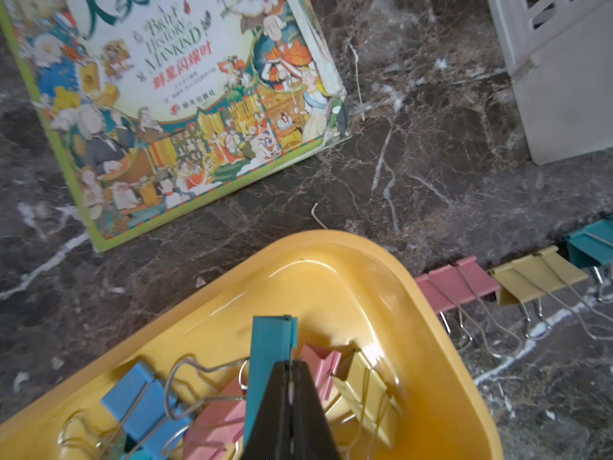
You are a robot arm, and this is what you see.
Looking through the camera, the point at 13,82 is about 15.5 cm away.
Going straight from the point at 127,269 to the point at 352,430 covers 18.2 cm.
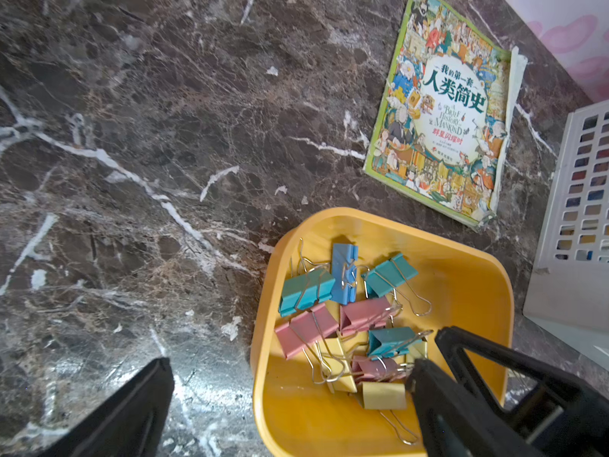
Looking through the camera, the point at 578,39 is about 41.5 cm away.
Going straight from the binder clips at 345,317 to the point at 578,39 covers 54.5 cm.
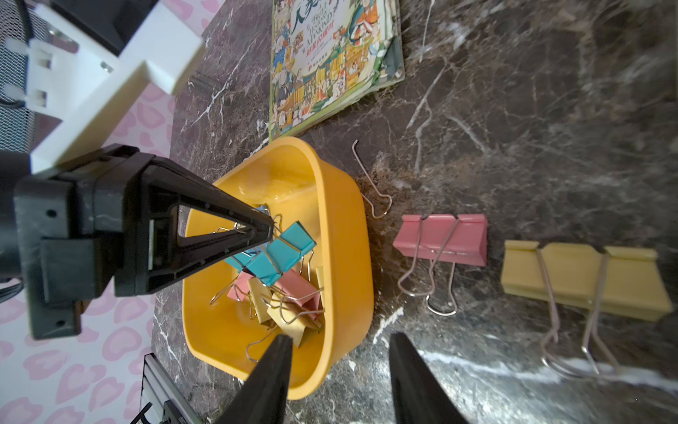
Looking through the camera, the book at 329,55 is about 23.7 cm away.
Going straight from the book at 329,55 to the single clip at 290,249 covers 18.2 cm.
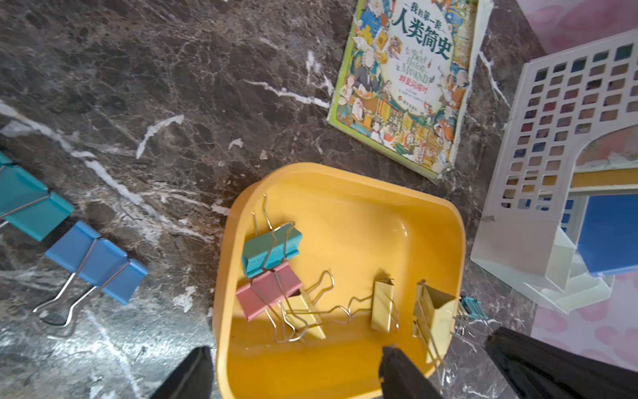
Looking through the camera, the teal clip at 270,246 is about 21.1 cm away.
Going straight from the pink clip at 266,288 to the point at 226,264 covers 6.6 cm.
